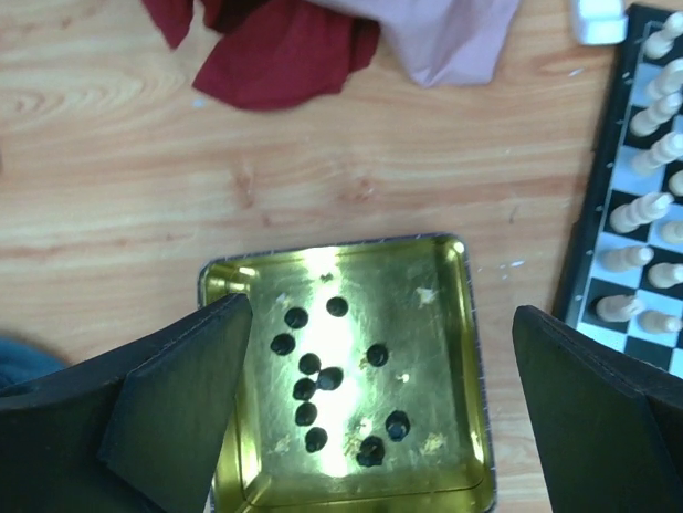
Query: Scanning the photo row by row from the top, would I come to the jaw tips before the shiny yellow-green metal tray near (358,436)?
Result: Yes
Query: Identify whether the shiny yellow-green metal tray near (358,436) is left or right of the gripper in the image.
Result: Left
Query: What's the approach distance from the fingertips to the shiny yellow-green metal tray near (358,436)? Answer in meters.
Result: About 0.032 m
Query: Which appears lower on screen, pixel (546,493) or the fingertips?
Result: Pixel (546,493)
